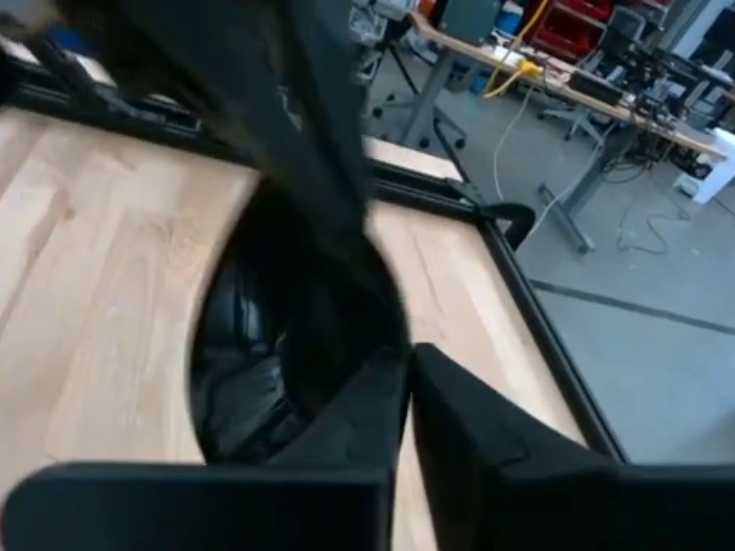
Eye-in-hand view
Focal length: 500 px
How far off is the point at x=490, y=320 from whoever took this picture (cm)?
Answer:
55.4
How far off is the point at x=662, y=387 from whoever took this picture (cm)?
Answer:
220.5
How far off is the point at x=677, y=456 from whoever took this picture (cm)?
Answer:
189.0
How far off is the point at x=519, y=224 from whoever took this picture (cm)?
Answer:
72.7
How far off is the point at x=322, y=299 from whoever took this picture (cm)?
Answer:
13.0
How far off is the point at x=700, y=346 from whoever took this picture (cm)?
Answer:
262.4
